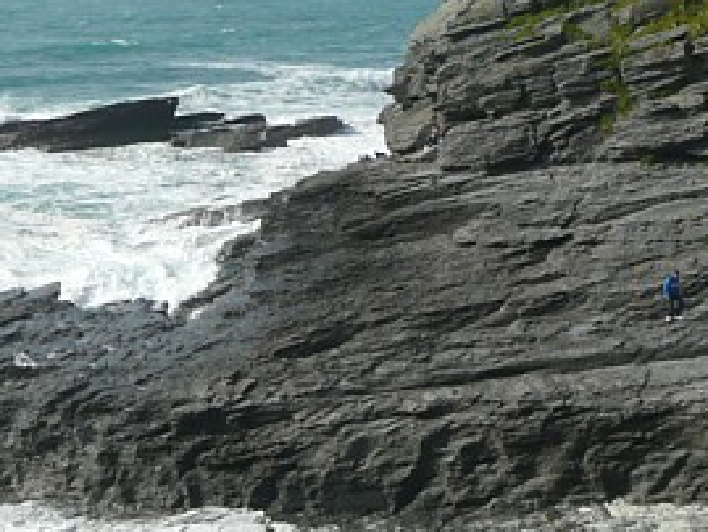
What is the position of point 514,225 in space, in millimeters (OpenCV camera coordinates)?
(3967, -1020, 28425)

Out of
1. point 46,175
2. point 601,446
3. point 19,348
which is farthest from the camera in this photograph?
point 46,175

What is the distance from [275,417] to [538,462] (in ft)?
19.1

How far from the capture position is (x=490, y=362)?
25747 mm

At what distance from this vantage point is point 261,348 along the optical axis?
27.1 meters

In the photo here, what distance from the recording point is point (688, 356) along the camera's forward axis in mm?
24961

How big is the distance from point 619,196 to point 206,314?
10.8 m

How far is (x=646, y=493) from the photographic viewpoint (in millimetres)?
24014

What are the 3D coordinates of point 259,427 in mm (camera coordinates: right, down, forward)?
(-2110, 3584, 25577)

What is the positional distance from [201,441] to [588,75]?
14830mm

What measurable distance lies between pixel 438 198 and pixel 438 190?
11.2 inches

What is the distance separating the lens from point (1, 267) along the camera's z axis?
37963 millimetres

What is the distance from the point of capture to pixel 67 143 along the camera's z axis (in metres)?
59.3

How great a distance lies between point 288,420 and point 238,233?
10725 mm

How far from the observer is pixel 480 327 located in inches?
1046

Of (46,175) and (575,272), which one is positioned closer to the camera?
(575,272)

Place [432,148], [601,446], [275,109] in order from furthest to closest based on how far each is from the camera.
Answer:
[275,109] → [432,148] → [601,446]

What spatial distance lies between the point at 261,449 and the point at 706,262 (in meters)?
10.9

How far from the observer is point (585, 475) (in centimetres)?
2420

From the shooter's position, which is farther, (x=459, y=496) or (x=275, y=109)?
(x=275, y=109)

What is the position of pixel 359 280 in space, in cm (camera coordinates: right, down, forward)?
(13, 35, 2856)

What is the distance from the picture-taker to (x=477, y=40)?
3481 centimetres

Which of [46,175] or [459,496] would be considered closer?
[459,496]
